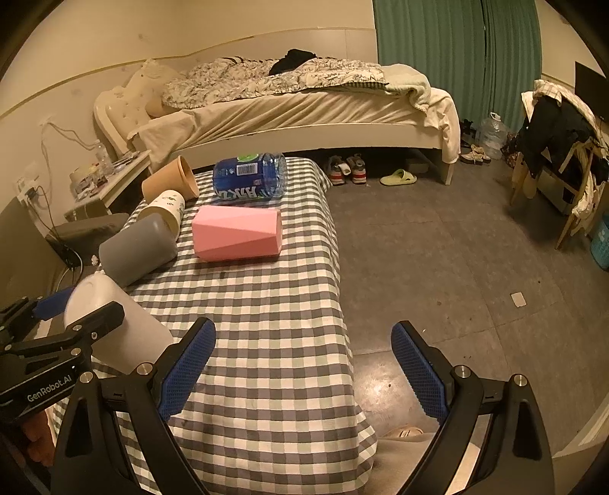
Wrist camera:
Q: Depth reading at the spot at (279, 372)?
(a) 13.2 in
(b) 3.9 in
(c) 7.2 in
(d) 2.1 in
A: (c) 7.2 in
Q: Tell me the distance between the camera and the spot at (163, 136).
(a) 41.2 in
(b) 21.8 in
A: (a) 41.2 in
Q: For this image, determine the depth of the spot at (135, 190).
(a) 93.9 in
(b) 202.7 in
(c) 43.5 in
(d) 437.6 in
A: (c) 43.5 in
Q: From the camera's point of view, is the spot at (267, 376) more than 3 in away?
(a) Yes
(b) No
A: (a) Yes
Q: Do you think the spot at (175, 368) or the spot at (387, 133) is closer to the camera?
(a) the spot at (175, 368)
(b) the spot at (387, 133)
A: (a) the spot at (175, 368)
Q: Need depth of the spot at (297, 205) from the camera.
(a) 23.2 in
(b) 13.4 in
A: (b) 13.4 in
